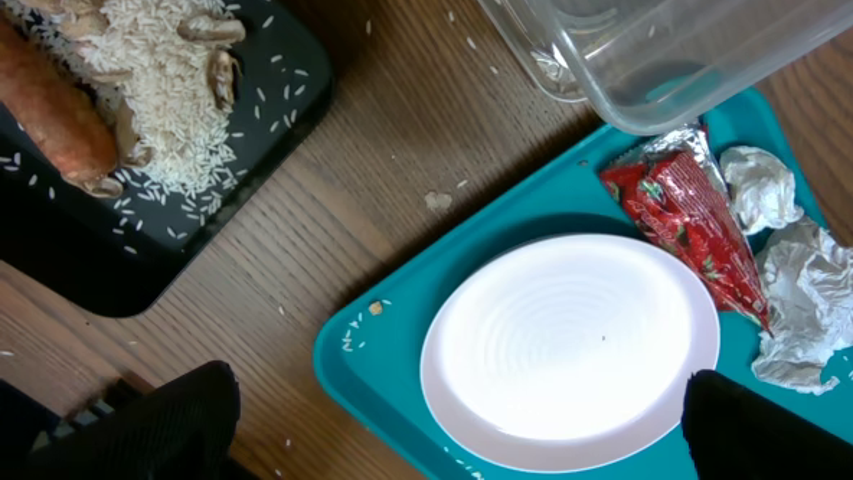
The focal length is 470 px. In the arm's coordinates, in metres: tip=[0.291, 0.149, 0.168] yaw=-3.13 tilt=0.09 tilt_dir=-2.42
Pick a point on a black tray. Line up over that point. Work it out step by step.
Black tray: pixel (62, 247)
Where the gripper would land: (441, 157)
Offset right in the picture ≈ -0.205 m
Offset up in the picture ≈ -0.043 m
Picture right, in the arm's axes = (cos(yaw), sin(yaw)) = (cos(-3.13), sin(-3.13)) = (-1.000, -0.012)
Picture up, in the arm's axes = (-sin(yaw), cos(yaw)) = (0.012, -1.000)
Move = offset right · picture right + offset up · picture up = -0.205 · (-1.000, -0.012) + (-0.043) · (0.012, -1.000) = (0.204, 0.045) m
Goal = tip + move = (0.291, 0.149) + (0.204, 0.045) = (0.495, 0.194) m
Distance to move = √(0.204² + 0.045²) = 0.209 m
Lined up before moving (within 0.02 m)? 0.209 ≥ 0.02, so no
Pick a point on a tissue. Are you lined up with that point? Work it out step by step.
Tissue: pixel (814, 271)
Where the gripper would land: (441, 157)
Offset right in the picture ≈ 0.199 m
Offset up in the picture ≈ -0.053 m
Picture right, in the arm's axes = (cos(yaw), sin(yaw)) = (cos(-3.13), sin(-3.13)) = (-1.000, -0.012)
Picture up, in the arm's axes = (-sin(yaw), cos(yaw)) = (0.012, -1.000)
Move = offset right · picture right + offset up · picture up = 0.199 · (-1.000, -0.012) + (-0.053) · (0.012, -1.000) = (-0.200, 0.051) m
Goal = tip + move = (0.291, 0.149) + (-0.200, 0.051) = (0.091, 0.200) m
Distance to move = √((-0.200)² + 0.051²) = 0.206 m
Lined up (within 0.02 m)? 0.206 ≥ 0.02, so no
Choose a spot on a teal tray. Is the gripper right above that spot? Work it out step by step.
Teal tray: pixel (558, 203)
Where the gripper would land: (441, 157)
Offset right in the picture ≈ 0.066 m
Offset up in the picture ≈ -0.027 m
Picture right, in the arm's axes = (cos(yaw), sin(yaw)) = (cos(-3.13), sin(-3.13)) = (-1.000, -0.012)
Picture up, in the arm's axes = (-sin(yaw), cos(yaw)) = (0.012, -1.000)
Move = offset right · picture right + offset up · picture up = 0.066 · (-1.000, -0.012) + (-0.027) · (0.012, -1.000) = (-0.066, 0.026) m
Goal = tip + move = (0.291, 0.149) + (-0.066, 0.026) = (0.225, 0.175) m
Distance to move = √((-0.066)² + 0.026²) = 0.071 m
Lined up (within 0.02 m)? 0.071 ≥ 0.02, so no
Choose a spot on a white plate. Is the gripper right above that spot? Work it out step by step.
White plate: pixel (574, 335)
Where the gripper would land: (441, 157)
Offset right in the picture ≈ 0.083 m
Offset up in the picture ≈ -0.116 m
Picture right, in the arm's axes = (cos(yaw), sin(yaw)) = (cos(-3.13), sin(-3.13)) = (-1.000, -0.012)
Picture up, in the arm's axes = (-sin(yaw), cos(yaw)) = (0.012, -1.000)
Move = offset right · picture right + offset up · picture up = 0.083 · (-1.000, -0.012) + (-0.116) · (0.012, -1.000) = (-0.084, 0.115) m
Goal = tip + move = (0.291, 0.149) + (-0.084, 0.115) = (0.207, 0.264) m
Distance to move = √((-0.084)² + 0.115²) = 0.142 m
Lined up (within 0.02 m)? 0.142 ≥ 0.02, so no
